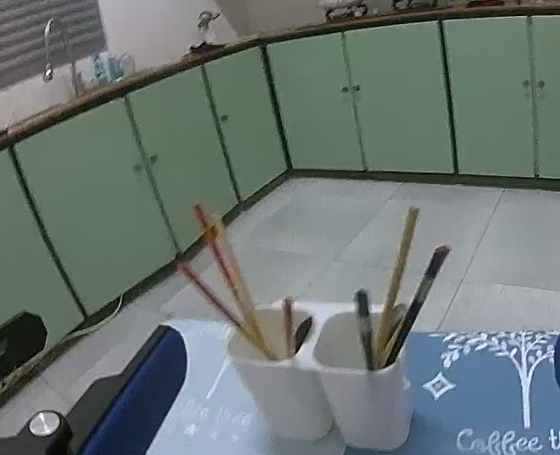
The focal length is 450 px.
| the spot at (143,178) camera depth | 1.71m |
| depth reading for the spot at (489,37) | 1.49m |
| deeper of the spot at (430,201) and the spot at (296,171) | the spot at (296,171) |
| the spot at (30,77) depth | 1.78m |
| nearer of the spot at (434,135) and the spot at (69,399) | the spot at (69,399) |
